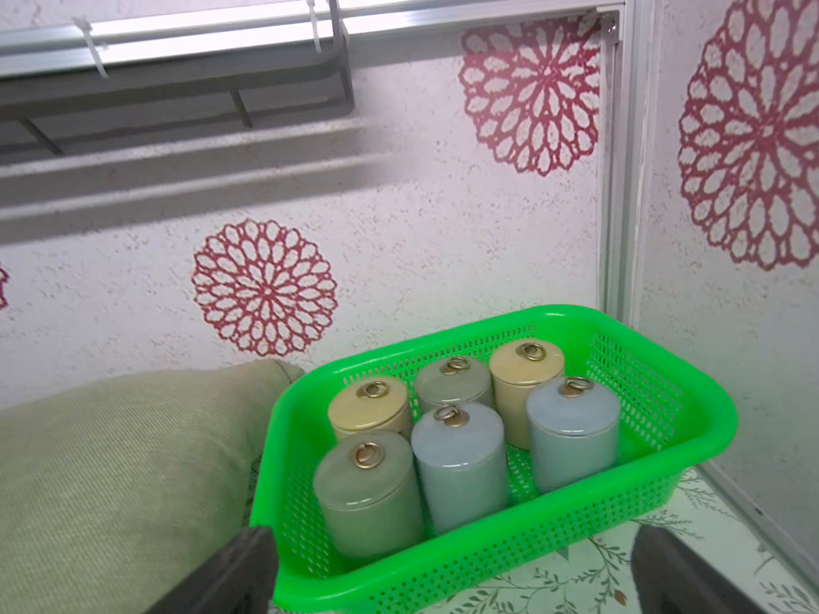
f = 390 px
In the photo, the bright green basket located at (679, 411) is found to the right of the gripper.
Only counting the approach direction, the grey-green tea canister located at (363, 480) is forward of the fingertip plane by 0.153 m.
Compared with the fingertips, the grey-green tea canister located at (363, 480) sits off to the side by 0.070 m left.
The off-center distance of the beige canister located at (371, 404) from the gripper centerline is 0.083 m left.
Looking through the camera, the bright green basket located at (679, 411) is about 0.351 m away.
